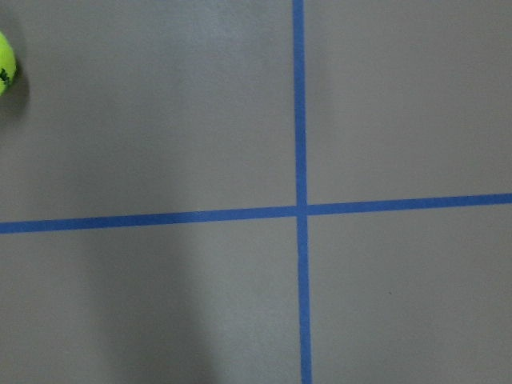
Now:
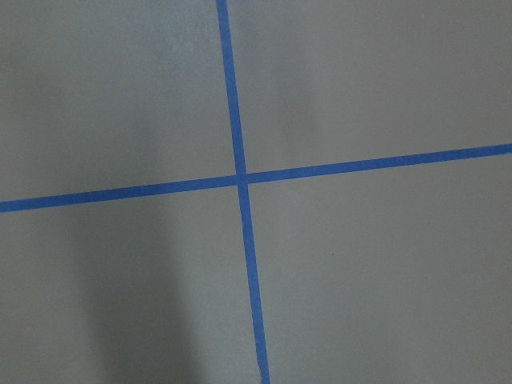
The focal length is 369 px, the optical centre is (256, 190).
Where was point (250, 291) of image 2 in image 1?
[302, 328]
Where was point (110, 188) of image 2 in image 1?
[162, 211]
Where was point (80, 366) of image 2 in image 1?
out of view
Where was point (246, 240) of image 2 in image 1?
[301, 275]
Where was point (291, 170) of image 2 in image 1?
[355, 205]
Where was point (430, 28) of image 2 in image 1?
out of view
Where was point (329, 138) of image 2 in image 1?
[398, 172]
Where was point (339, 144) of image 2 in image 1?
[409, 180]
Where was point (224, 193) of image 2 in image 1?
[282, 223]
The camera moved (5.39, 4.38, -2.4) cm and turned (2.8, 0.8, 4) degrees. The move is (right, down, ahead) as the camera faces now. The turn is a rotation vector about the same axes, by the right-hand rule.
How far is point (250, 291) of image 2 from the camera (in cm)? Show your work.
Match in image 1: (302, 328)
Lens distortion: small
With the camera's turn undone = (302, 328) rotated by (-2.8, -0.8, -4) degrees = (308, 345)
Disparity in x = 308 − 250 = 58 px
Pixels from centre = 308 − 256 = 52 px
Depth = (focal length × move right − pixels from centre × move ahead) ÷ disparity = (369 × 5.39 − 52 × (-2.4)) ÷ 58 = (1988.91 − (-124.8)) ÷ 58 = 2113.71 ÷ 58 = 36.4 cm
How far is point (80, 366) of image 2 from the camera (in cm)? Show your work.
Match in image 1: out of view, so can't triangulate
Depth ≈ 35.5 cm
